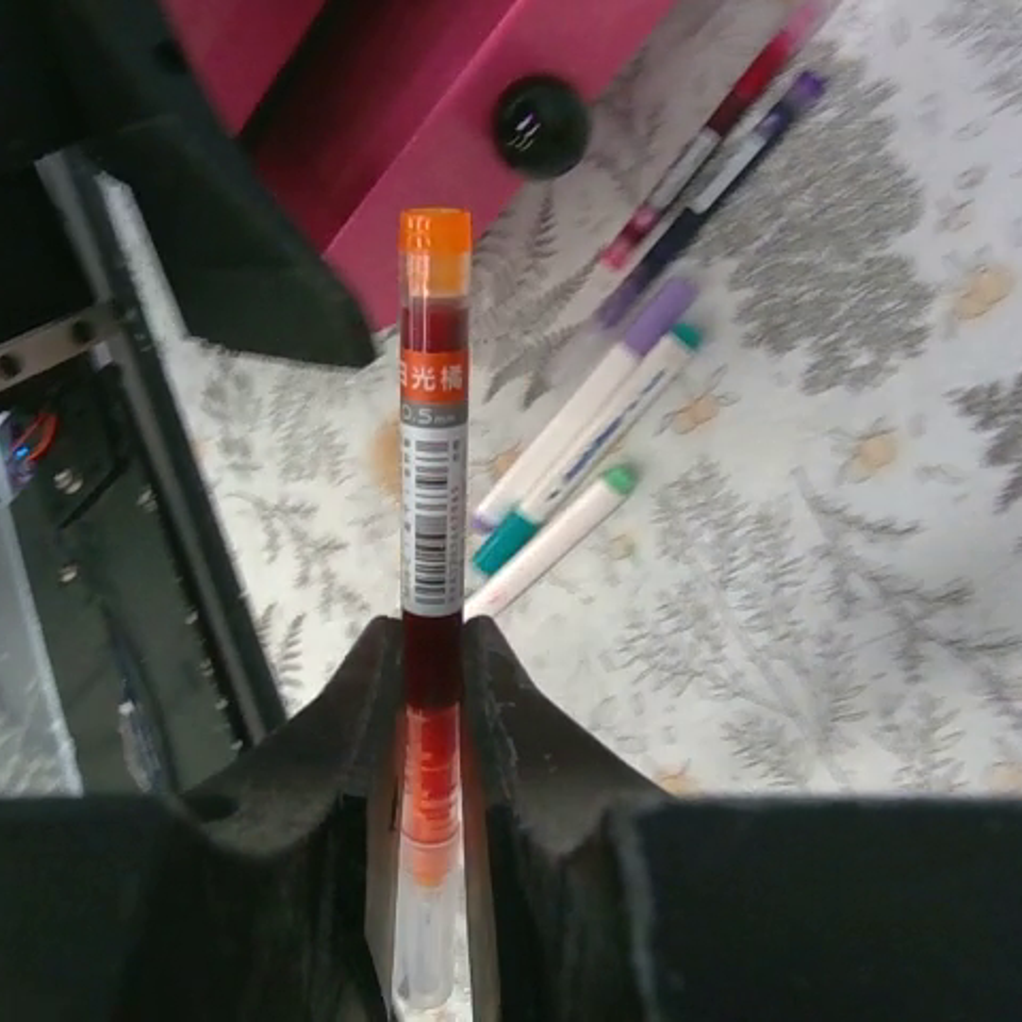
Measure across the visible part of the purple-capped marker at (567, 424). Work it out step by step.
True span ≈ 12.3 cm
Edge pixels: (479, 530), (689, 281)
Apparent span = √((689 - 479)² + (530 - 281)²) = 326 px
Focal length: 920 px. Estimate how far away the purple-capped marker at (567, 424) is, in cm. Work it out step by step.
Distance = focal length · true span / apparent span = 920 · 12.3 / 326 = 34.7 cm
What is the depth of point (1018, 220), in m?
0.282
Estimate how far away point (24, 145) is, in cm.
20.1
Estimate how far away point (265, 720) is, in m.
0.439
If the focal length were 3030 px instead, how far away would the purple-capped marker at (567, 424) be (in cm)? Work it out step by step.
Distance = focal length · true span / apparent span = 3030 · 12.3 / 326 = 114.3 cm
